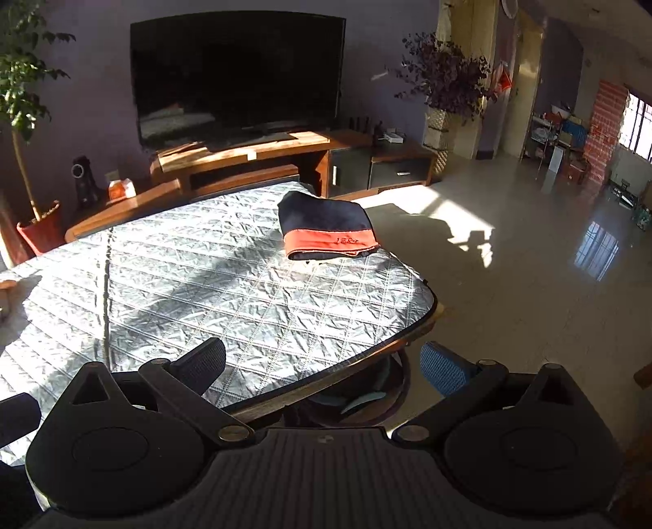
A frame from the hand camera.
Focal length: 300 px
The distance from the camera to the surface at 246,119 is 1.306m.
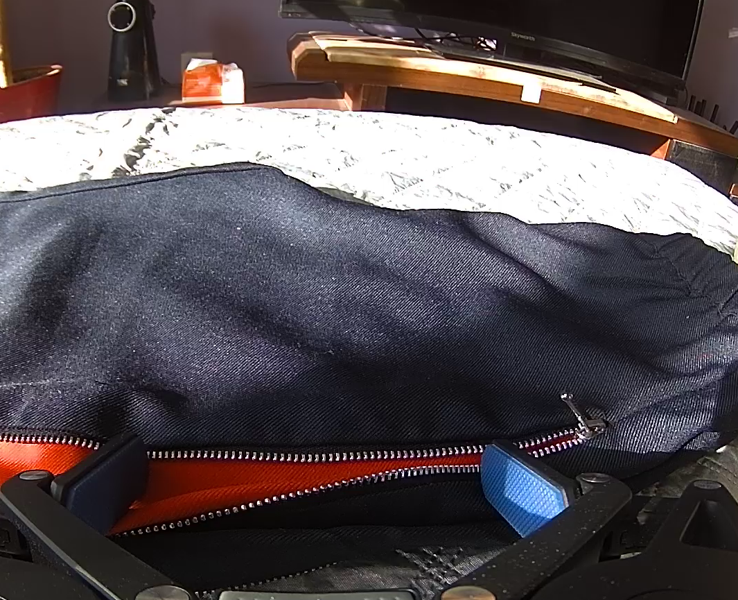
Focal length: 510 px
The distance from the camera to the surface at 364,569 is 0.124m.
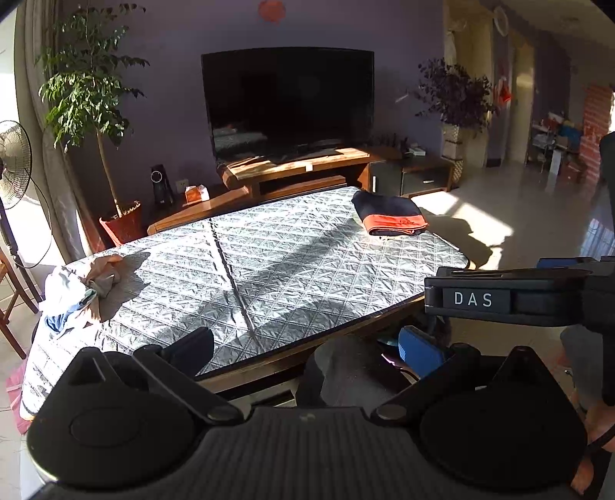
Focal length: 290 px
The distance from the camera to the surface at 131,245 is 0.901m.
